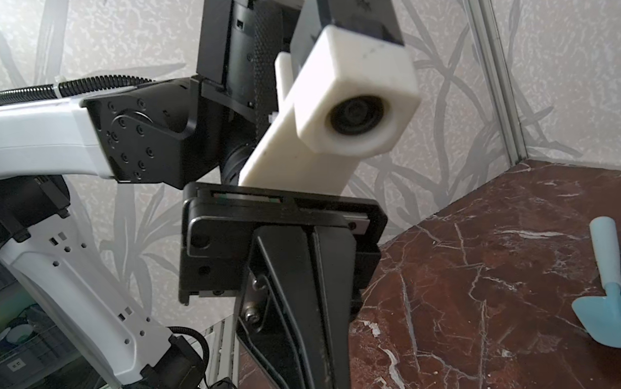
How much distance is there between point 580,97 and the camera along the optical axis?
623 millimetres

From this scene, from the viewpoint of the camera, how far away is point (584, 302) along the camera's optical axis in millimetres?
363

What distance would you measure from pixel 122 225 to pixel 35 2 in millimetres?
379

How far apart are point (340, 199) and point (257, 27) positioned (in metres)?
0.094

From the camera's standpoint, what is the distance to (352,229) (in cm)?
17.8

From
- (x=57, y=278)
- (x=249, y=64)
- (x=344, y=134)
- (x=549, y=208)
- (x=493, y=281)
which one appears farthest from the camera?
(x=549, y=208)

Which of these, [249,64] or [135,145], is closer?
[249,64]

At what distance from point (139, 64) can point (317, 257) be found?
657 mm

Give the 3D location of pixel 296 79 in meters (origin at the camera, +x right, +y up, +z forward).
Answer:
(-0.005, 0.036, 0.123)

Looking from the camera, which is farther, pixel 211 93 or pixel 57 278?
pixel 57 278

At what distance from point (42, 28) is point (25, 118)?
1.617ft

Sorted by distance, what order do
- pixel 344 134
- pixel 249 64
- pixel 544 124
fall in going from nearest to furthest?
pixel 344 134
pixel 249 64
pixel 544 124

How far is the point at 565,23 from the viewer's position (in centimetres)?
59.7

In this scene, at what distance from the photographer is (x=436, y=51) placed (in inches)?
29.69

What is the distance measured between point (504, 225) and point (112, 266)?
0.767 metres

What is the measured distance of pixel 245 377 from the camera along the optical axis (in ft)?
1.792

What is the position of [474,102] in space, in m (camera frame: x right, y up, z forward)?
(0.369, 0.189, 0.788)

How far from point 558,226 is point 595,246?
105mm

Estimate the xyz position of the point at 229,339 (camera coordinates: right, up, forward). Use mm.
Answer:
(-168, -282, 683)

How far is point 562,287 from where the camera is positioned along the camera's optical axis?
1.336ft

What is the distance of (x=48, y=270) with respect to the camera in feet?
1.163

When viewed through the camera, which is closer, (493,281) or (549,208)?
(493,281)

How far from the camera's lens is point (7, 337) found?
179.1 centimetres
